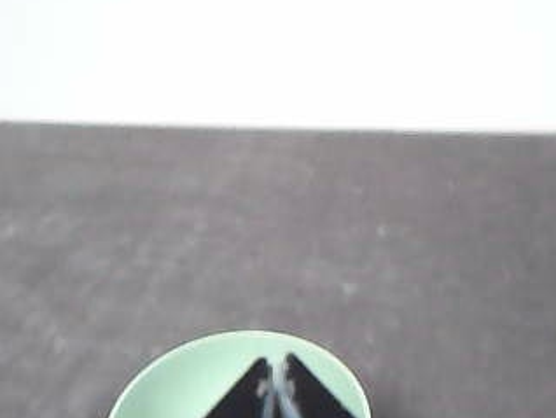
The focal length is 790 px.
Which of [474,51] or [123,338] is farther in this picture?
[474,51]

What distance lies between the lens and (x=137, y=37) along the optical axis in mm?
844

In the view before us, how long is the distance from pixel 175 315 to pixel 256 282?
0.07 metres

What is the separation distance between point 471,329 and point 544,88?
322 millimetres

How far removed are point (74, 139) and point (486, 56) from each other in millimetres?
453

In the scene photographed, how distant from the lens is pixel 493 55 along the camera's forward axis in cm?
77.2

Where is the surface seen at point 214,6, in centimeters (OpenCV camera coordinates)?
(-6.5, -20.6, 80.6)

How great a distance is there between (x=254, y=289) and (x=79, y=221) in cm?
20.6

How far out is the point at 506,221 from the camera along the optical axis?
2.216 ft

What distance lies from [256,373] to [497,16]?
69.7 cm

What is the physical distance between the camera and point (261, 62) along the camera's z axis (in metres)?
0.83

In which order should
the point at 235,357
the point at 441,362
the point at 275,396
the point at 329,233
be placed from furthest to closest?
the point at 329,233, the point at 441,362, the point at 235,357, the point at 275,396

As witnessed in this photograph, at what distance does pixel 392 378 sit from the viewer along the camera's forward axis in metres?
0.53

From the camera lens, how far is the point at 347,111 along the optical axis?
0.84 metres

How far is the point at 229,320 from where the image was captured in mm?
598

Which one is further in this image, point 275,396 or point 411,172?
point 411,172

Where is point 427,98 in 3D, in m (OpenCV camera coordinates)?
(0.154, -0.113, 0.812)

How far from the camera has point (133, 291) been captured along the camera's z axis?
2.102 feet

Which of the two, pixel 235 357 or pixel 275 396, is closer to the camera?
pixel 275 396

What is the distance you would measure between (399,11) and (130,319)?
0.40 meters

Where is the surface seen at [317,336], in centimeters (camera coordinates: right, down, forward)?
(2.9, 9.3, 57.3)

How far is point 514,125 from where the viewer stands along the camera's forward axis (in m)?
0.81

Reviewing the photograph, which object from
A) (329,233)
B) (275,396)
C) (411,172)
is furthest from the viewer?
(411,172)
